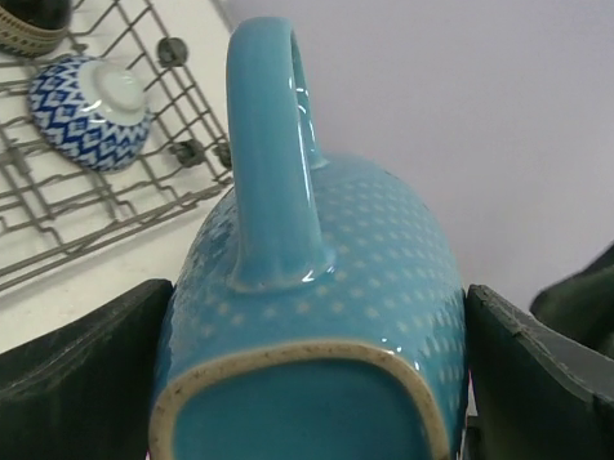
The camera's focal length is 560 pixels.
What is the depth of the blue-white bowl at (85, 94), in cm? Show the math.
Physical size ~ 9.5 cm
Opposite edges: (68, 158), (110, 63)
Size in pixels = sqrt((110 - 68)**2 + (158 - 63)**2) = 104 px
Distance from the camera = focal length * physical size / size in pixels = 560 * 9.5 / 104 = 51.2 cm
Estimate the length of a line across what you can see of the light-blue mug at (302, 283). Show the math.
Physical size ~ 5.8 cm
Opposite edges: (183, 269), (461, 302)
Size in pixels = sqrt((461 - 183)**2 + (302 - 269)**2) = 280 px
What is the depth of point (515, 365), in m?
0.10
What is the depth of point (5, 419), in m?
0.07
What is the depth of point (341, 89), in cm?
83.3
